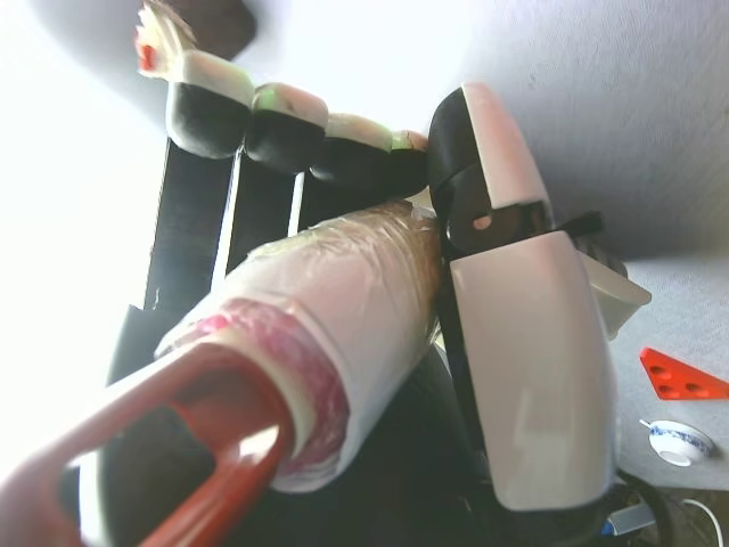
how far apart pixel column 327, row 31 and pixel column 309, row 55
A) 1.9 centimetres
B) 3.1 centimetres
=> B
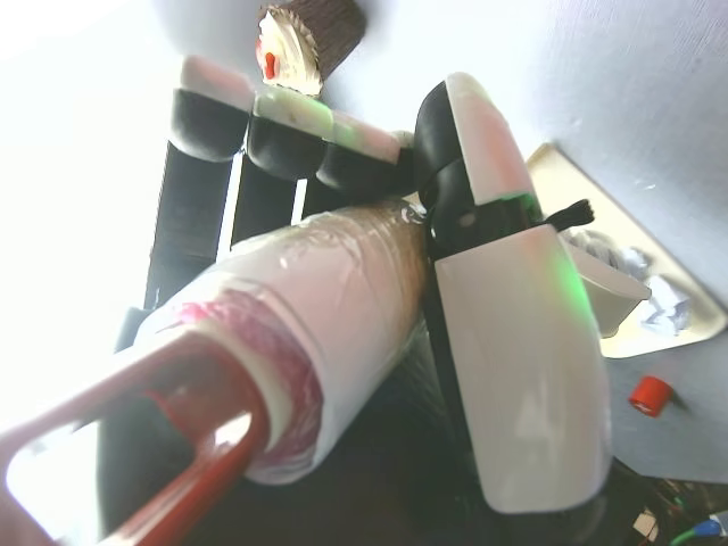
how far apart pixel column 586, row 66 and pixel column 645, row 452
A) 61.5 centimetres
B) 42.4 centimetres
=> A
